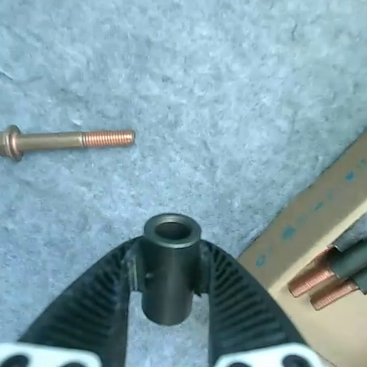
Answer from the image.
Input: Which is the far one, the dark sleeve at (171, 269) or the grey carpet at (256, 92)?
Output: The grey carpet sits farther back.
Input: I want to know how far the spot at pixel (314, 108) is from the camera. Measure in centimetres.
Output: Its depth is about 19.7 cm.
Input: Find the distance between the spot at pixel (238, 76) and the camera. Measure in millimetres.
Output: 191 mm, roughly.
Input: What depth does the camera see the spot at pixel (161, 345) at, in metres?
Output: It's roughly 0.250 m from the lens.
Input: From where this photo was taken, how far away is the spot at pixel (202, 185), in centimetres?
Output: Somewhere near 21.2 cm.
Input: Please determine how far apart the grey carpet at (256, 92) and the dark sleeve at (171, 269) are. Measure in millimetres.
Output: It's about 123 mm.
